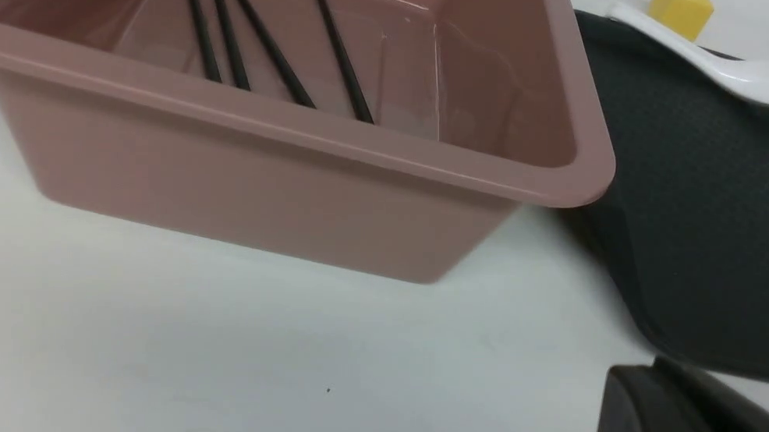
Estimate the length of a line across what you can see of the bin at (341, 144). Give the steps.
Real size ≈ 20.5 cm
Edge pixels: (5, 117), (603, 117)
Apparent size = 603 - 5 = 598 px
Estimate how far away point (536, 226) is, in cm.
35.8
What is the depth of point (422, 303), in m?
0.298
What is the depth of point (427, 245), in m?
0.268
